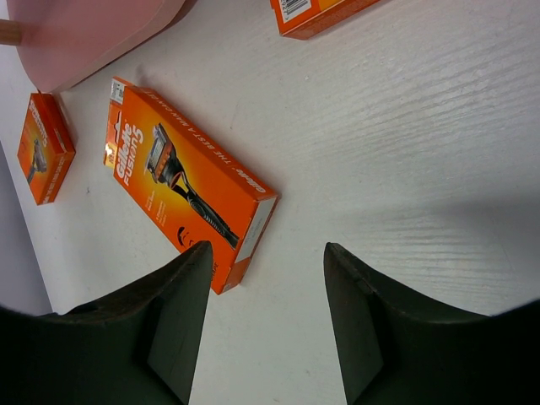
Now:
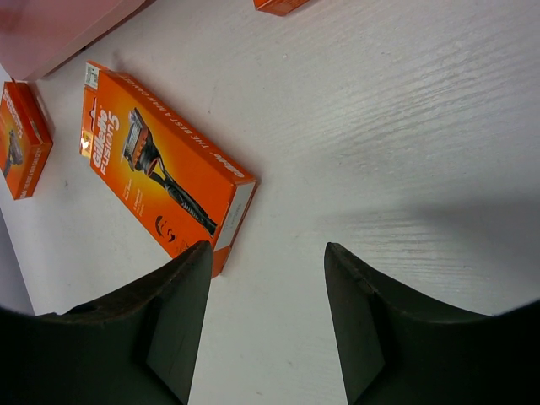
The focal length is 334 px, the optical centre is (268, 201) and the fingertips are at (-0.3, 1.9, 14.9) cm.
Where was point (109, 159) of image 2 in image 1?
[132, 170]
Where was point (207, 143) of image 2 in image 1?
[229, 158]
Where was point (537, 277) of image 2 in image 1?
out of view
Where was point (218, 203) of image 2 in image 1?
[240, 217]
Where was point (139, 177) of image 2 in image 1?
[162, 189]
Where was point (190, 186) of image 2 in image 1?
[212, 200]
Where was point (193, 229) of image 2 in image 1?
[215, 241]
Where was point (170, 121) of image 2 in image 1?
[193, 136]
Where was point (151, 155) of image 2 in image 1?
[174, 169]
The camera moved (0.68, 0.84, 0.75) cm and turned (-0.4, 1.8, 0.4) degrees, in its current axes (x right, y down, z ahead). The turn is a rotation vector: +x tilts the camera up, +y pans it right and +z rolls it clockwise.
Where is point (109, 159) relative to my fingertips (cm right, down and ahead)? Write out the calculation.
Same point in image 1: (132, 170)
Lens distortion: small, but the point shifts too little to triangulate reliably
Depth by eye ≈ 30.2 cm
Right of the camera ≈ -14.5 cm
Down from the camera ≈ -3.9 cm
From the fingertips = (right, down, depth) - fingertips = (-14.5, -3.9, 30.2) - (-0.3, 1.9, 14.9) = (-14.2, -5.8, 15.3) cm
Between the fingers? no
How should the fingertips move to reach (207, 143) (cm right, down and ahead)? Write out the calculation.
Same point in image 1: (229, 158)
Lens distortion: small
With the camera's turn undone = (229, 158) rotated by (0.4, -1.8, -0.4) degrees = (218, 156)
Shift in y = 156 - 143 = 13 px
Pixels from centre = 156 - 201 = -45 px
Depth = (focal length · move down - pixels from centre · move ahead) / shift = (334 · 0.84 - (-45) · 0.75) / 13 = (280.56 - (-33.75)) / 13 = 314.31 / 13 = 24.2 cm
Right of the camera = (x - centre x) · depth / focal length = (207 - 268) · 24.2 / 334 = -4.4 cm
Down from the camera = (y - centre y) · depth / focal length = (143 - 201) · 24.2 / 334 = -4.2 cm
From the fingertips = (right, down, depth) - fingertips = (-4.4, -4.2, 24.2) - (-0.3, 1.9, 14.9) = (-4.1, -6.1, 9.3) cm
Between the fingers? no
